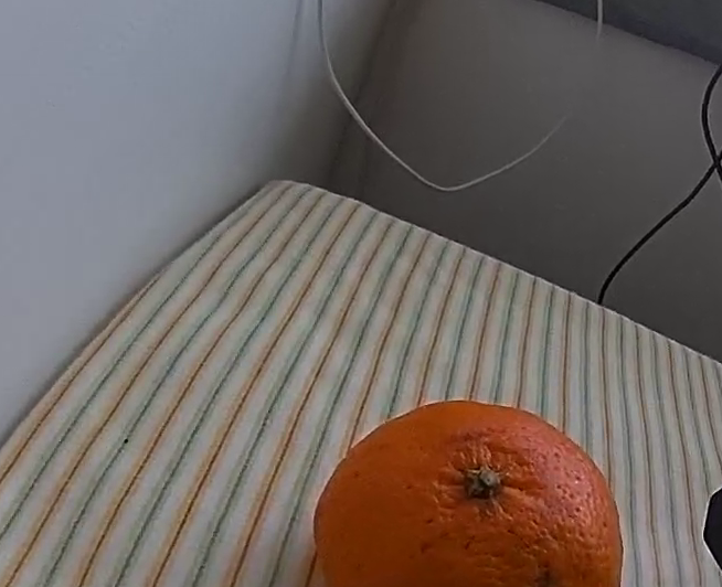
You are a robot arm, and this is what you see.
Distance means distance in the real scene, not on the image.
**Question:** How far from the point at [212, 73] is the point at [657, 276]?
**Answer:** 38.3 cm

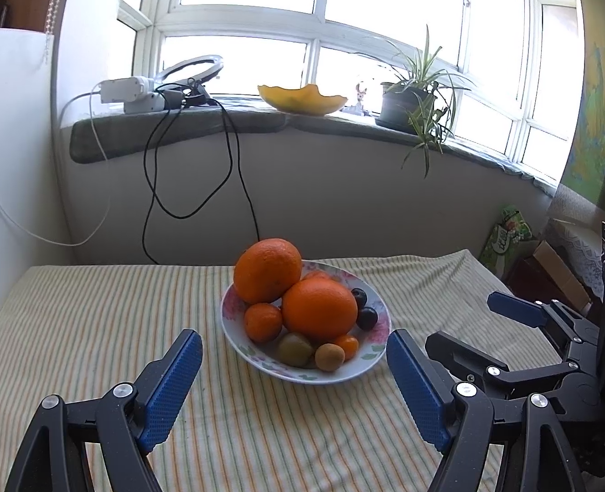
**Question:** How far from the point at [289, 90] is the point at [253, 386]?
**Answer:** 46.7 cm

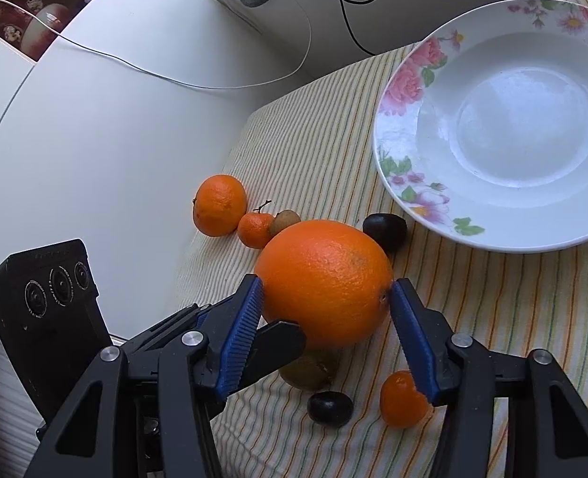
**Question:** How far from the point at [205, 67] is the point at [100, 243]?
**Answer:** 34.2 cm

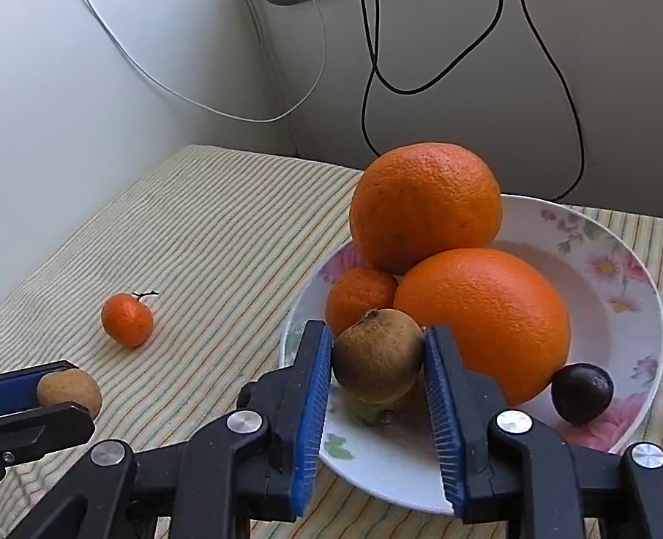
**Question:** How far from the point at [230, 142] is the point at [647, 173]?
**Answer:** 52.4 cm

